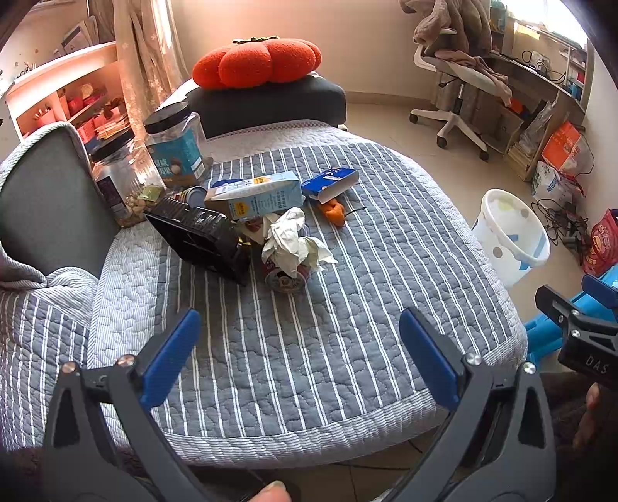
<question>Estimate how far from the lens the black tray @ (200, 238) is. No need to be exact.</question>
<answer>22 cm.</answer>
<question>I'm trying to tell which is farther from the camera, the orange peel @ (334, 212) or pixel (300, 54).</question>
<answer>Pixel (300, 54).</answer>
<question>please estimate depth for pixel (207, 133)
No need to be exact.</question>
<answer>55 cm.</answer>
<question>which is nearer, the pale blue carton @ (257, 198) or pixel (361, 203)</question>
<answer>The pale blue carton @ (257, 198).</answer>
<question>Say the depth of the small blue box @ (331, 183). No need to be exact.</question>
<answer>36 cm.</answer>
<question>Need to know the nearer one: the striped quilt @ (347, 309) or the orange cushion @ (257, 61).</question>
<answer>The striped quilt.</answer>
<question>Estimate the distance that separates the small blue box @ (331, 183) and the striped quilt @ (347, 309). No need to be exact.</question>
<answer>19 cm.</answer>
